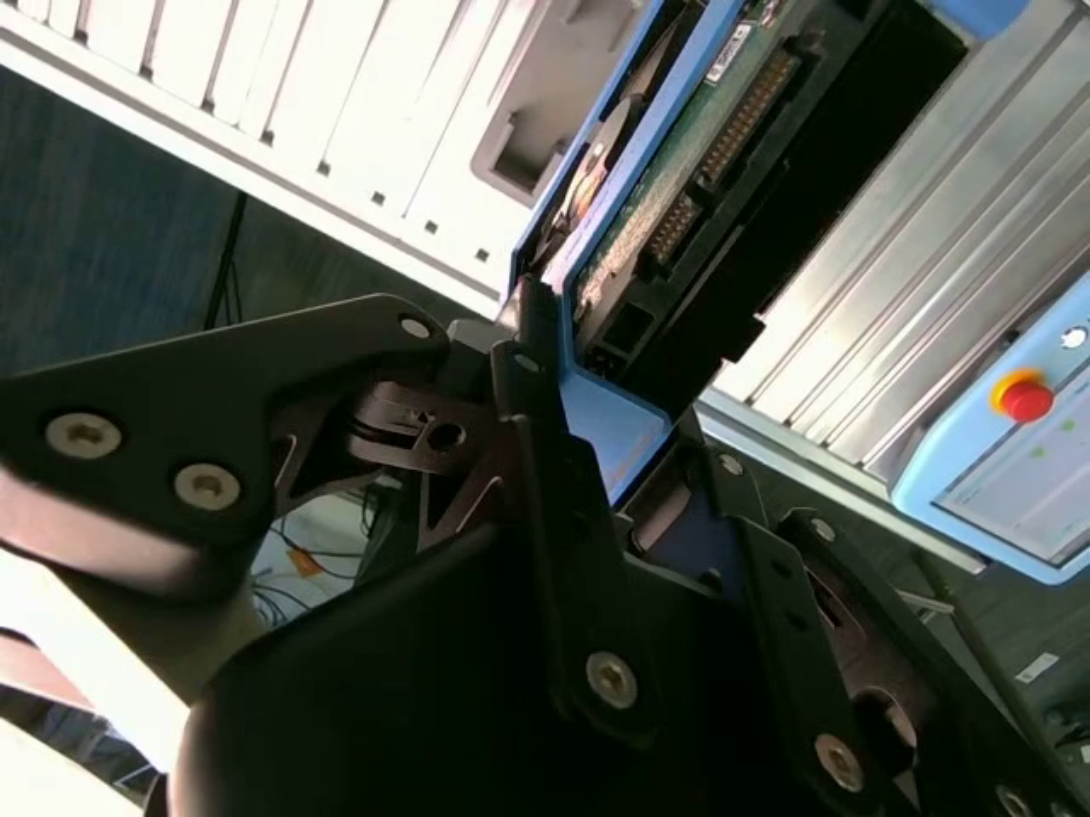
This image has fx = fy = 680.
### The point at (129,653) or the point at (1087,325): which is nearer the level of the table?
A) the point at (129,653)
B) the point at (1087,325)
B)

